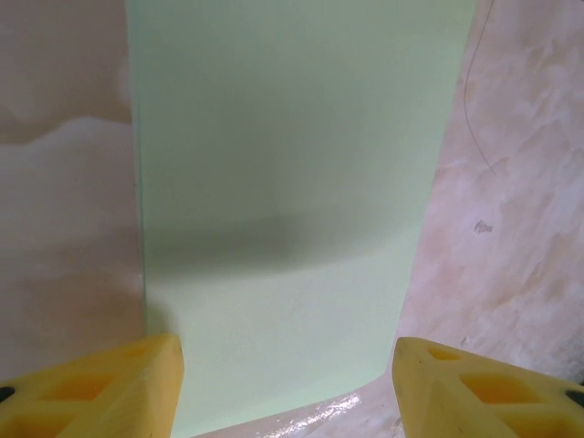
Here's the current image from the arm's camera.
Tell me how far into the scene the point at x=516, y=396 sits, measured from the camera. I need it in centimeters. Around 6.8 cm.
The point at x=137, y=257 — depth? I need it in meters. The camera is 0.087 m from the point at x=137, y=257.
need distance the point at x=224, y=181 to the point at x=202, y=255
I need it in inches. About 0.8 in.
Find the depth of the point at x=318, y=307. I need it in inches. Close to 4.9 in.
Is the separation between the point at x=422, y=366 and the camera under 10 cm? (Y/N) Y
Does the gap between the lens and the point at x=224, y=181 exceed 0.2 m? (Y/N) N
